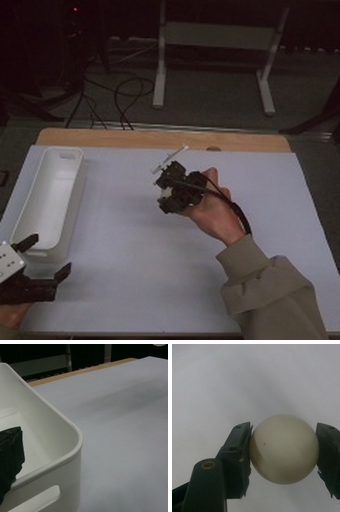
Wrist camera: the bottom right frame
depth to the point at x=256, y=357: 10.5 inches.
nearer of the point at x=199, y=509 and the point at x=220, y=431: The point at x=199, y=509.
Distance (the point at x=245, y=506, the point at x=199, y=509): 7.3 inches.
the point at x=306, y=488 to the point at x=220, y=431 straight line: 5.5 inches.
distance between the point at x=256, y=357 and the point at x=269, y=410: 3.5 inches.
